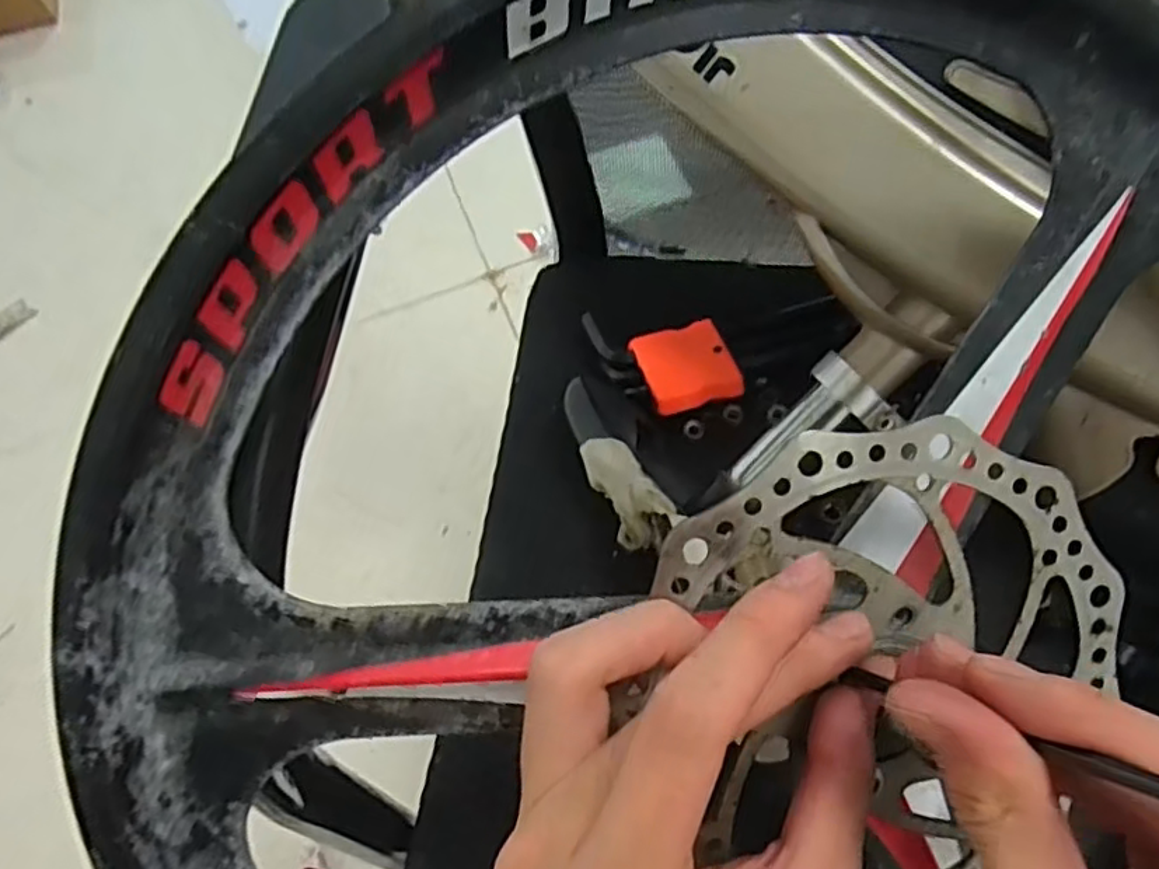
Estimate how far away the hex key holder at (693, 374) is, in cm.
43.9
